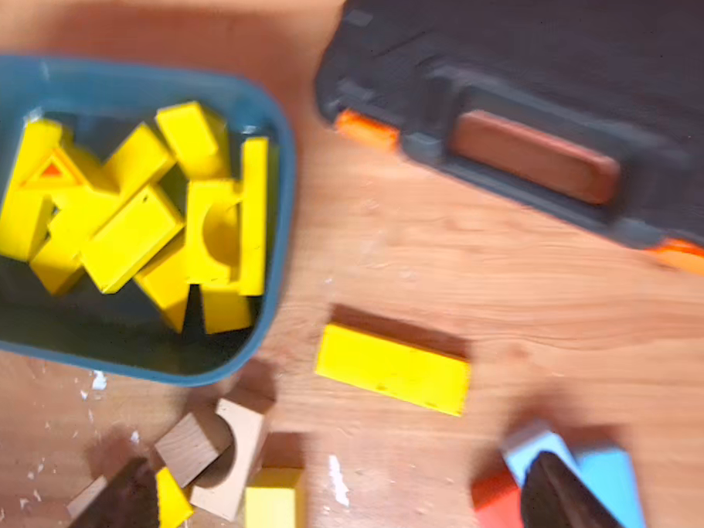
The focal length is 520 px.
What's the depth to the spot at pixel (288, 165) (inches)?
11.3 inches.
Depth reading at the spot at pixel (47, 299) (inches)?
14.7 inches.
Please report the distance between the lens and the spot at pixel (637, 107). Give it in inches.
10.5 inches.
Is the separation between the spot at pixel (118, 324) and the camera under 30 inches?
Yep.
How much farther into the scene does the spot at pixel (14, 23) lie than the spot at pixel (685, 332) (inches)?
3.0 inches.
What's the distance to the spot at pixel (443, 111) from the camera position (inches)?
11.1 inches.
